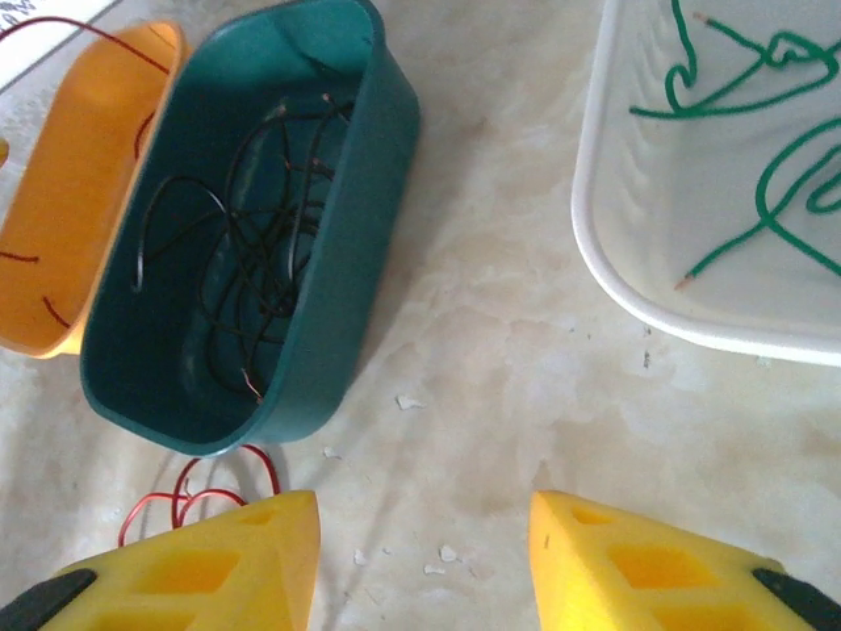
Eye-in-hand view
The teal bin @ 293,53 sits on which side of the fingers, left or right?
Left, judging by the image.

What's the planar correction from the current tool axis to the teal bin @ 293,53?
Aligning the claw with the teal bin @ 293,53 in the gripper's frame takes 0.078 m to the left and 0.083 m up.

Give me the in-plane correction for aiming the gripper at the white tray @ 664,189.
Move 0.105 m to the right and 0.027 m up to align with the white tray @ 664,189.

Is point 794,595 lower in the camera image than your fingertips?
Yes.

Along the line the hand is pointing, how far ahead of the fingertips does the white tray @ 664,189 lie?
0.154 m in the pointing direction.

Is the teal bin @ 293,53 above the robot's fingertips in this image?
Yes.

